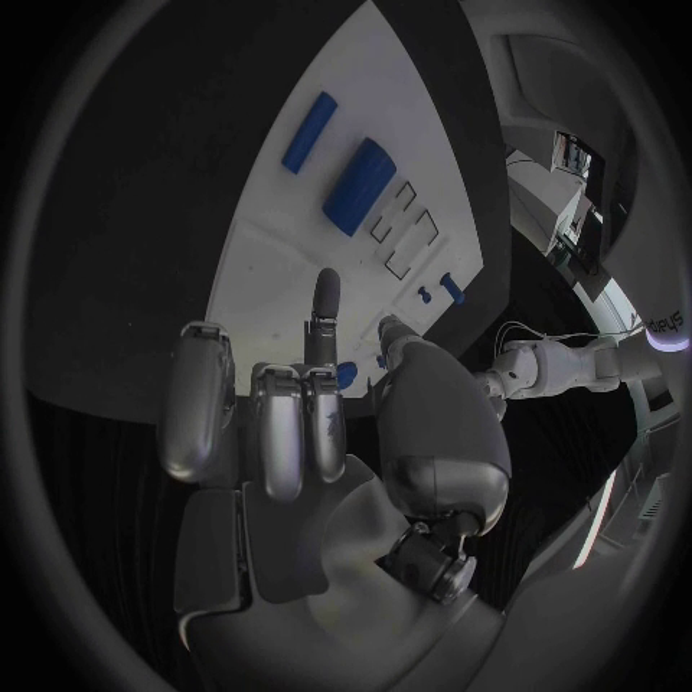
Is pixel (375, 162) or is pixel (459, 165) the farther one from the camera? Tell me briefly.
Pixel (459, 165) sits farther back.
What depth would a depth sensor at the camera report for pixel (472, 234), in centimetres? A rough figure will do. Tell me briefly.
Somewhere near 25cm.
Which has the lower depth value, pixel (460, 293) or pixel (203, 221)? Tell me briefly.
Pixel (203, 221), by the look of it.
What's the depth to pixel (251, 297), in centimetres? A rough figure will do. Tell me briefly.
About 17cm from the camera.
